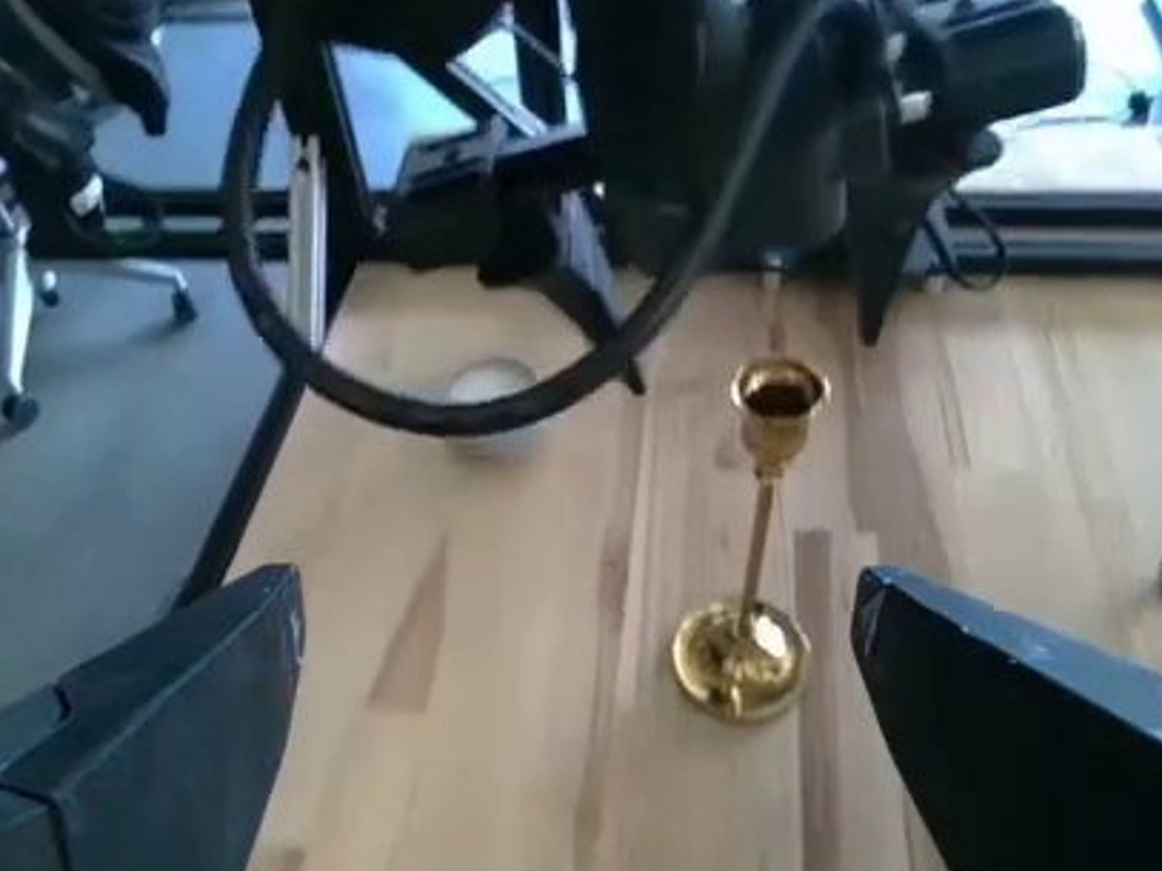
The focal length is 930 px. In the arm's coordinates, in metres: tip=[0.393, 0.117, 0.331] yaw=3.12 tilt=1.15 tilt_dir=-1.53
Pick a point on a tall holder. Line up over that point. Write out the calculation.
Tall holder: pixel (740, 643)
Spot straight below the gripper: below the image
Offset right in the image ≈ 0.058 m
Offset up in the image ≈ 0.189 m
Image right, in the arm's axes = (cos(yaw), sin(yaw)) = (cos(3.12), sin(3.12)) = (-1.000, 0.022)
Image up, in the arm's axes = (-sin(yaw), cos(yaw)) = (-0.022, -1.000)
Move = offset right * image right + offset up * image up = 0.058 * (-1.000, 0.022) + 0.189 * (-0.022, -1.000) = (-0.062, -0.188) m
Goal = tip + move = (0.393, 0.117) + (-0.062, -0.188) = (0.331, -0.071) m
Distance to move = sqrt((-0.062)^2 + (-0.188)^2) = 0.198 m
Lined up already (within 0.02 m)? 0.198 >= 0.02, so no
